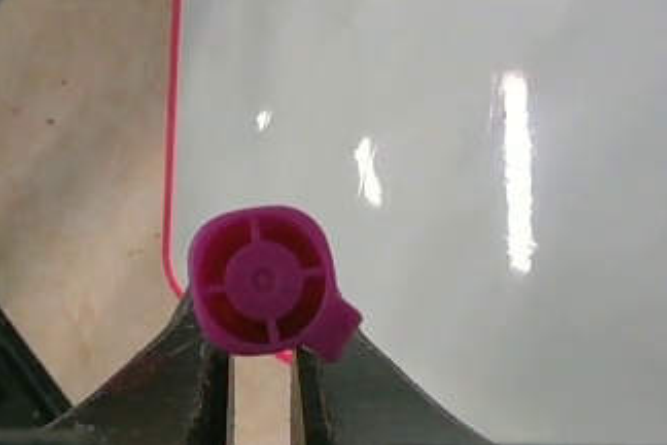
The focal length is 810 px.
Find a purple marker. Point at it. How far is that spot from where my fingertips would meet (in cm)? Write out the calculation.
Where the fingertips would meet: at (272, 277), depth ≈ 14.9 cm
Purple marker: at (262, 279), depth ≈ 9.7 cm
Forward = object depth − fingertip depth = 9.7 − 14.9 = -5.2 cm
Right of the fingertips ≈ 0.0 cm
Down from the fingertips ≈ -0.7 cm
Distance = √(forward² + right² + down²) = √((-5.2)² + 0.0² + (-0.7)²) = 5.2 cm
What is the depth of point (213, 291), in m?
0.10
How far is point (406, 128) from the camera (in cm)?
31.3
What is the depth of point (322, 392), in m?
0.09
